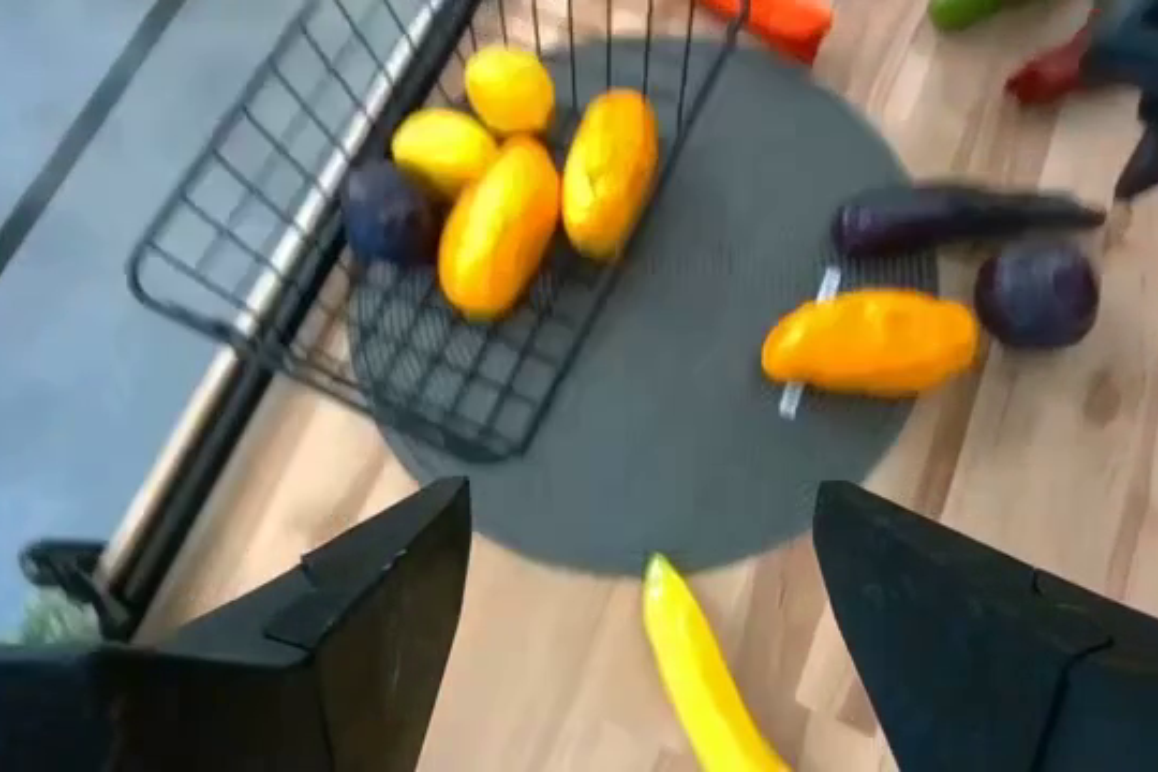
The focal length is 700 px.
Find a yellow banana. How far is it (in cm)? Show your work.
Pixel: (708, 665)
Edges: (666, 694), (726, 661)
Span in pixels = sqrt((726 - 666)^2 + (694 - 661)^2) = 68 px
Real span: about 3.5 cm
Distance = focal length * real span / span in pixels = 700 * 3.5 / 68 = 36.0 cm
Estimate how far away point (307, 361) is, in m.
0.45
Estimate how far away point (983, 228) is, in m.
0.41
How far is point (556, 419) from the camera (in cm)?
41.9
